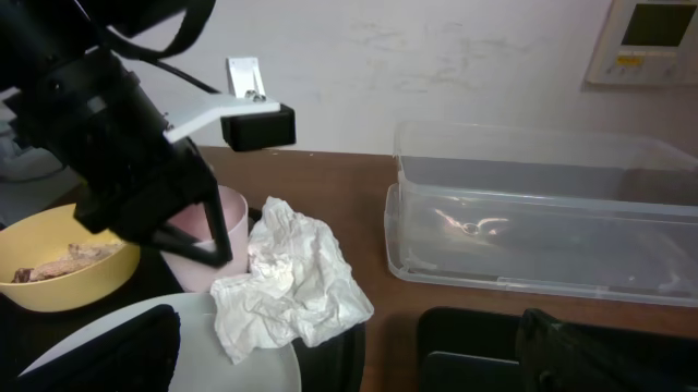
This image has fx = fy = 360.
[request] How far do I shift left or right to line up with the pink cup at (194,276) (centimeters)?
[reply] 12.3 centimeters to the left.
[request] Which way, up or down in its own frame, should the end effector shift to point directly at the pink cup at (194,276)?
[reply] Down.
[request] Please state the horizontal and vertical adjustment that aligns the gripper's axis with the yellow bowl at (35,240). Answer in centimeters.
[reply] 30.1 centimeters to the left, 10.9 centimeters down.
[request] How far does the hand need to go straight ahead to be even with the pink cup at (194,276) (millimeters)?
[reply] 159 millimeters.
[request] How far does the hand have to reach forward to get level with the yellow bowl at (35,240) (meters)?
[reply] 0.215 meters.
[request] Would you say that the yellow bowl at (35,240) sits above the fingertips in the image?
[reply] Yes.
